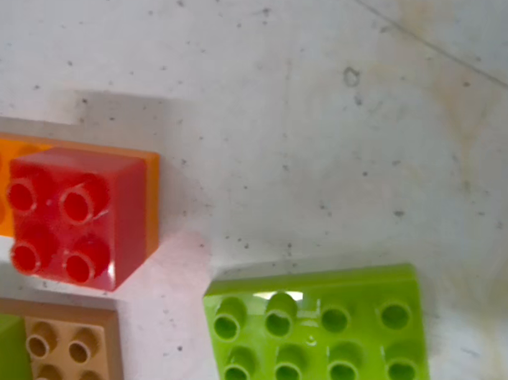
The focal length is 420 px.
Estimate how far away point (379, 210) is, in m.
0.122
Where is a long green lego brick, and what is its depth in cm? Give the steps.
Location: (323, 330)
Edge pixels: (211, 342), (422, 323)
Span in the image = sqrt((422 - 211)^2 + (342 - 323)^2) = 212 px
Actual span: about 6.2 cm
Distance from the camera = focal length * actual span / span in the image = 420 * 6.2 / 212 = 12.3 cm
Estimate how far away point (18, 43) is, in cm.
13.6
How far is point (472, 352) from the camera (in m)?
0.125
